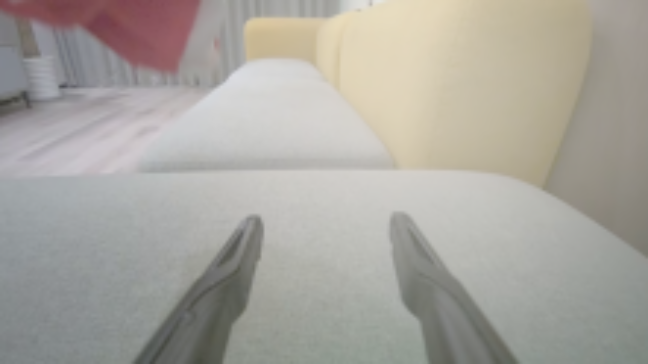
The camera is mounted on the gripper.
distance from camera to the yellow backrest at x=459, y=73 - 57 cm
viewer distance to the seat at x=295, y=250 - 29 cm
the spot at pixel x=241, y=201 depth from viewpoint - 37 cm
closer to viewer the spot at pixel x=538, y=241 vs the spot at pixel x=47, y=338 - The spot at pixel x=47, y=338
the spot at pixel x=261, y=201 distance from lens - 37 cm
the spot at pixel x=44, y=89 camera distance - 272 cm
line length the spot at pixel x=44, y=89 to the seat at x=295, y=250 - 357 cm
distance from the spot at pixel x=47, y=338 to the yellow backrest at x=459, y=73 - 64 cm
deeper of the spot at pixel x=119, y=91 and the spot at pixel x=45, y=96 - The spot at pixel x=119, y=91
